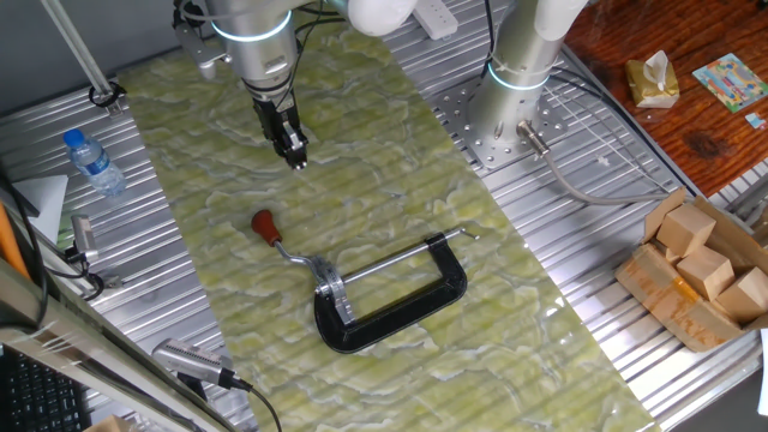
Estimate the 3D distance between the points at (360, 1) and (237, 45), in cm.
18.4
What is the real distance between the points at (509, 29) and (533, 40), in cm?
5.1
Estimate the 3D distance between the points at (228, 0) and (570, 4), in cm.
55.9
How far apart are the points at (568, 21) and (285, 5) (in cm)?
51.5
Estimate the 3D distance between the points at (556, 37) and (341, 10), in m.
0.489
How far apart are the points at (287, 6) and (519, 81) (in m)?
0.534
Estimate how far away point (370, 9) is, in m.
0.608
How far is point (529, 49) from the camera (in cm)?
98.8
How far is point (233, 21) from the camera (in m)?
0.652
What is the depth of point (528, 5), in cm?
91.5
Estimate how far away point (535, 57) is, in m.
1.002
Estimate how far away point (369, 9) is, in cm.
60.8
